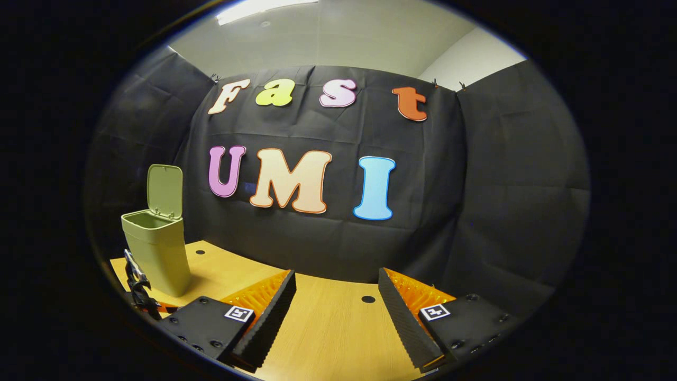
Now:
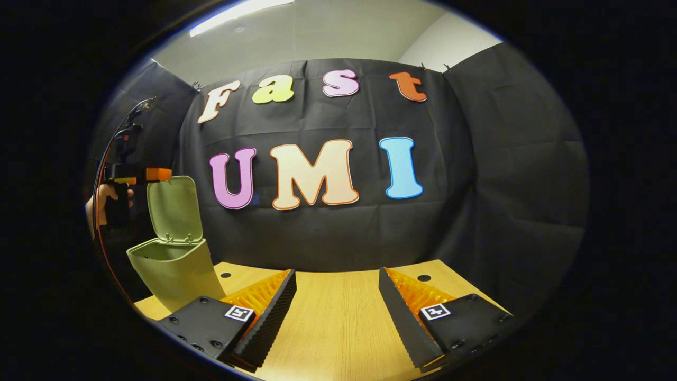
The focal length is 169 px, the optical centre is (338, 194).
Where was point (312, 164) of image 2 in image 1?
[290, 170]
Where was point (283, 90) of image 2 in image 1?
[283, 95]
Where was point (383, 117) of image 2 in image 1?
[371, 134]
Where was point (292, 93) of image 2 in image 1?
[290, 99]
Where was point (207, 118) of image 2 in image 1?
[216, 111]
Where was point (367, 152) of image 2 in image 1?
[345, 167]
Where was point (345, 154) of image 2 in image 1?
[322, 166]
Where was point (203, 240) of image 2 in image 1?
[180, 218]
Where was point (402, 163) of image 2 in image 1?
[377, 184]
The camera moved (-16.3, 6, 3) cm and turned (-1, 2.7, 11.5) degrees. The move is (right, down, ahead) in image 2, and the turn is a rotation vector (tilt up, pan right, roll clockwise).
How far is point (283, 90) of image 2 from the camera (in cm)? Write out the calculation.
Match in image 1: (283, 95)
Lens distortion: too large to triangulate
Estimated depth ≈ 70.2 cm
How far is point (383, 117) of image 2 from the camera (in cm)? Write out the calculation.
Match in image 1: (371, 134)
Lens distortion: too large to triangulate
Estimated depth ≈ 70.6 cm
